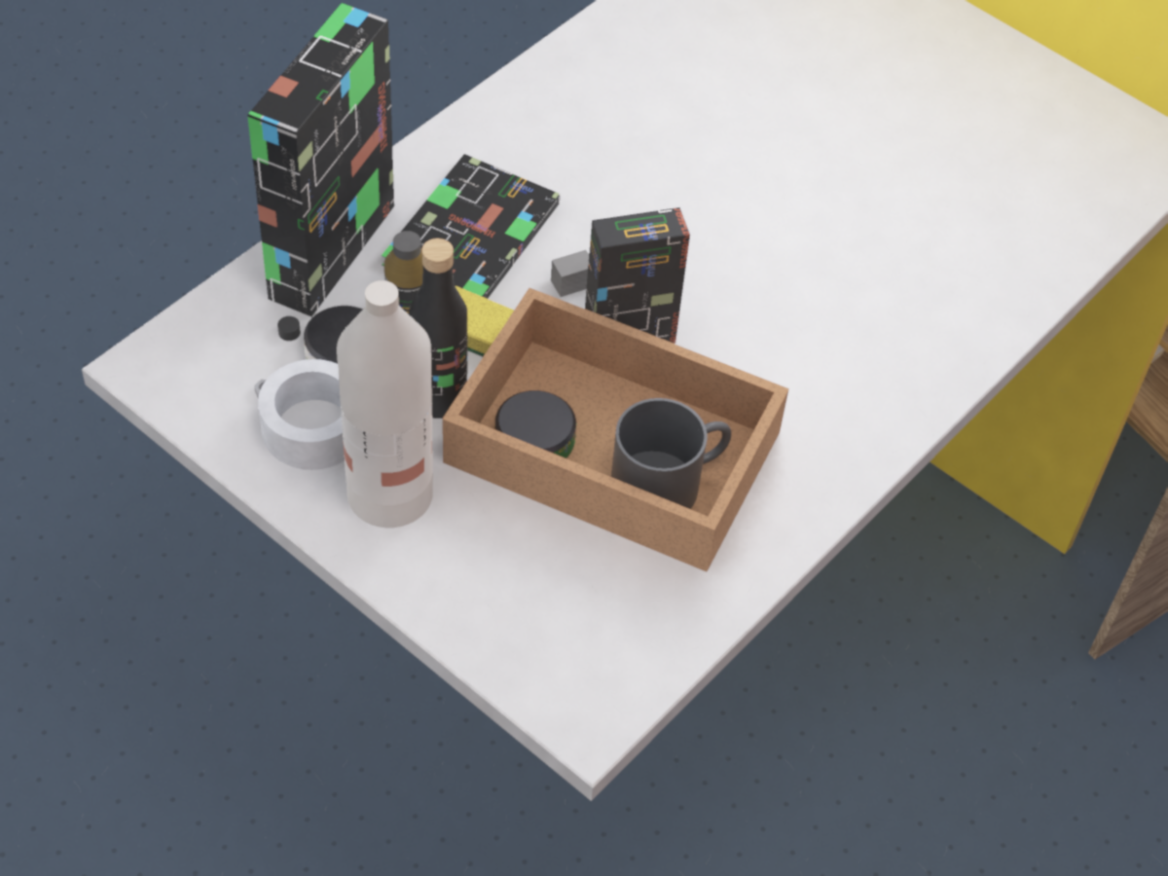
The can at pixel (538, 420) has a width of 0.08 m.
As the crow flies, the box at pixel (324, 158) to the can at pixel (538, 420) is 0.35 m.
The bottle at pixel (442, 324) appears at a camera distance of 2.03 m.
